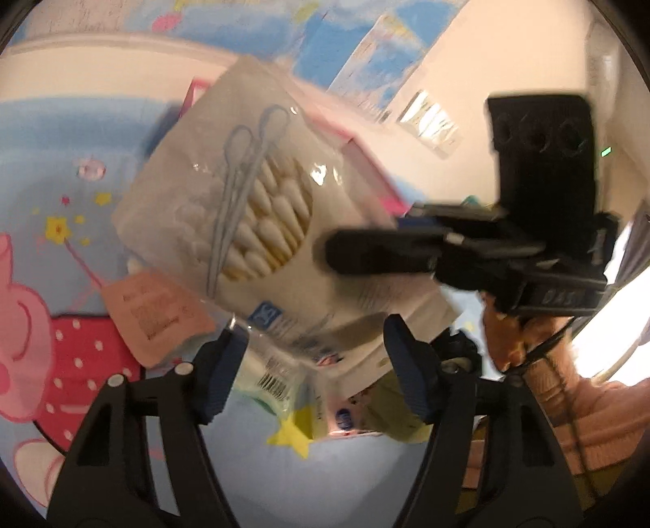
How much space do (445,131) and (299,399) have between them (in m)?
0.605

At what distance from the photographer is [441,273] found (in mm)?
88

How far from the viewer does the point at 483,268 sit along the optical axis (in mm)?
82

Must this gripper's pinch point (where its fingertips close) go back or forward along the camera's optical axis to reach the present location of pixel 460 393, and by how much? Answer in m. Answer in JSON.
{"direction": "back", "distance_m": 0.074}

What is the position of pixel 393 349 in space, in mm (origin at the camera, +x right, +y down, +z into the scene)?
(31, 37, 90)

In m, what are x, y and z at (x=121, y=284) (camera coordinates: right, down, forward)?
(-0.143, 0.021, 0.144)

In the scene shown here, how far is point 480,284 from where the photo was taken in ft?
0.271

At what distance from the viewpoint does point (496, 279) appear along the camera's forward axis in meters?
0.079

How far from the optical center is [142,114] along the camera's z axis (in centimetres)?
22.4

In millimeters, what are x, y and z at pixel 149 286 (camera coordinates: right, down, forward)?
(-122, 23, 155)

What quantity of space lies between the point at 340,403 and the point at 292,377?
1.63 inches

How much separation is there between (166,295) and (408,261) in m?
0.161

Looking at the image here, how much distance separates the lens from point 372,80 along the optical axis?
1.112 feet

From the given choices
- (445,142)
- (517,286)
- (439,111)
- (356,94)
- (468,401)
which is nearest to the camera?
(468,401)

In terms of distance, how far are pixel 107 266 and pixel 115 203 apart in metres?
0.079

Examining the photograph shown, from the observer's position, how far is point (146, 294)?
0.491 feet

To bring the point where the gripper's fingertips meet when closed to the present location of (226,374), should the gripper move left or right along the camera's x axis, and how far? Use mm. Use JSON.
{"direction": "left", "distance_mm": 31}

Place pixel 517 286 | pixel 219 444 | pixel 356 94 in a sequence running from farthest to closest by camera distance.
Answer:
pixel 356 94 > pixel 219 444 > pixel 517 286

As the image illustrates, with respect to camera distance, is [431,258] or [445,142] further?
[445,142]

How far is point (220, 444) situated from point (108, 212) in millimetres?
219

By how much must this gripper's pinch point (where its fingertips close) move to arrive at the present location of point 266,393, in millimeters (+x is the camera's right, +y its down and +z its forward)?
(-33, 61, 22)

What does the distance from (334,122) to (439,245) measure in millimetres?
372

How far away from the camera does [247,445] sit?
0.405ft

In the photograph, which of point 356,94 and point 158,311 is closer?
point 158,311

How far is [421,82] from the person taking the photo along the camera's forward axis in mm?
364

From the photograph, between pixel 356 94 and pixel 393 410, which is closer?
pixel 393 410

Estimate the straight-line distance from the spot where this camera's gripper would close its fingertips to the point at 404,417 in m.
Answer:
0.093
